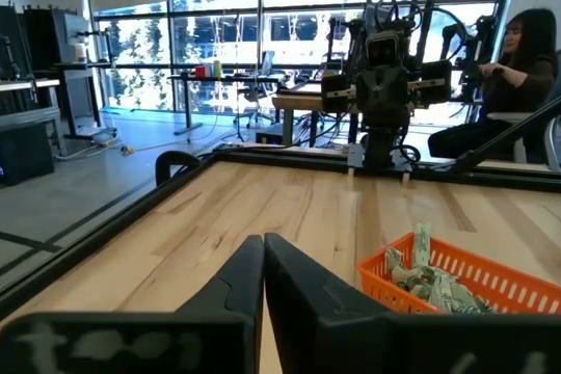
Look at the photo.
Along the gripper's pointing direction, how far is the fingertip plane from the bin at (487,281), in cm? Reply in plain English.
17.2cm or so.

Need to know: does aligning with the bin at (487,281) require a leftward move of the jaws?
No

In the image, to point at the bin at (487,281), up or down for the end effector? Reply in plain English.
Down.

